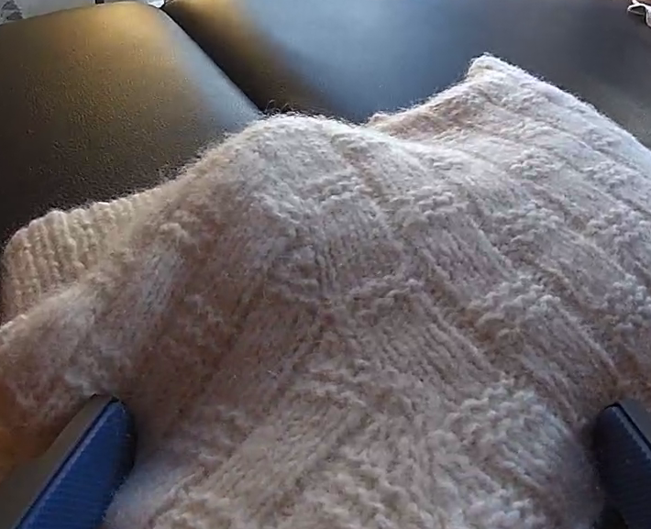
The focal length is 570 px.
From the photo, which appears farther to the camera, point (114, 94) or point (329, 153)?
point (114, 94)

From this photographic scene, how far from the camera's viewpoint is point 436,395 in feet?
0.319

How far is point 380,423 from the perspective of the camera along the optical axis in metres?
0.094

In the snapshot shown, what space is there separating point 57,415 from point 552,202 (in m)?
0.122

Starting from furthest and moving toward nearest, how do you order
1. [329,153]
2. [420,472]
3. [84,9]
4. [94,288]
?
[84,9], [329,153], [94,288], [420,472]

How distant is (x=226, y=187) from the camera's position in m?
0.121

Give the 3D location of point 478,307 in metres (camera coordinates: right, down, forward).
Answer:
(0.030, 0.009, 0.109)

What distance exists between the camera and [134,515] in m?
0.088

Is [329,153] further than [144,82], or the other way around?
[144,82]

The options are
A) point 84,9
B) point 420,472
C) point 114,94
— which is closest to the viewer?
point 420,472

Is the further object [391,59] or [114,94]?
[391,59]

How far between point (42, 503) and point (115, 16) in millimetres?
368

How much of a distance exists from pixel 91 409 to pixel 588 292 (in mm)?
104

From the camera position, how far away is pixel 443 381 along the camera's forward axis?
99 mm

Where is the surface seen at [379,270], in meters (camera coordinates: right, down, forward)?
(0.011, 0.001, 0.113)

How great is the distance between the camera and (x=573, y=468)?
0.301ft

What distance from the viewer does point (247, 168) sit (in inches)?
4.94

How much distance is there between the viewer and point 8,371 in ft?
0.335

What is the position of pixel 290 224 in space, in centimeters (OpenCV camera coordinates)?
(-0.7, -0.8, 11.6)

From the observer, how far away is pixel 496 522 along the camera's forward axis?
0.083 metres

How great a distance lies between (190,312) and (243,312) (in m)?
0.011

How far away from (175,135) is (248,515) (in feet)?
0.719
